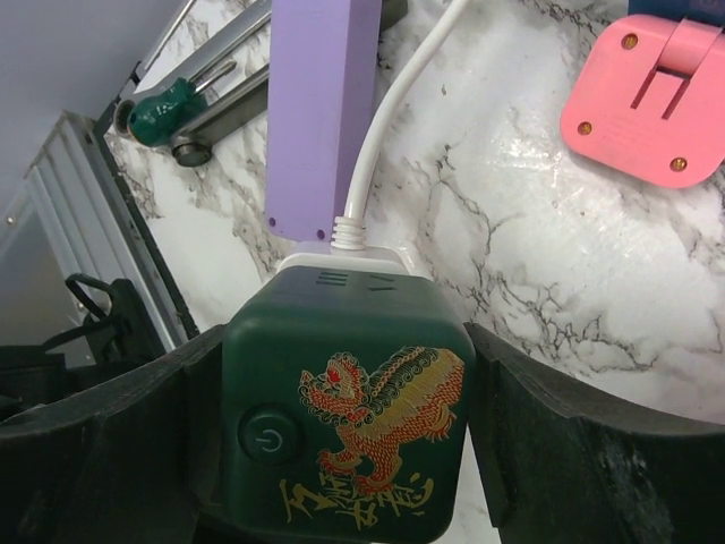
**Which is further into the scene, pixel (428, 324) or pixel (317, 260)?**
That's pixel (317, 260).

**Would you say pixel (147, 224) sits under 60 cm away from the camera?**
yes

**Which is closer: pixel (700, 193), pixel (184, 44)?**
Closer: pixel (700, 193)

**Say how far pixel (147, 224) is from pixel (428, 324).**
Estimated: 33.7 cm.

**Determine the distance from pixel (184, 44) to pixel (432, 64).**
About 22.2 cm, straight-line.

**Need to know if pixel (172, 458) is further from the camera than pixel (432, 64).**
no

